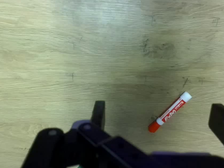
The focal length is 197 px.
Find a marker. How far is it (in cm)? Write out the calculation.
Location: (170, 112)
Endpoints: (149, 131), (189, 93)
Apparent size = sqrt((189 - 149)**2 + (131 - 93)**2) = 55 px
True size ~ 12.3 cm
Distance = focal length * true size / apparent size = 197 * 12.3 / 55 = 44.1 cm
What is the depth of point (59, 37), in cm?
38.2
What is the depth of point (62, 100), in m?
0.428
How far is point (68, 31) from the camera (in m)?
0.378
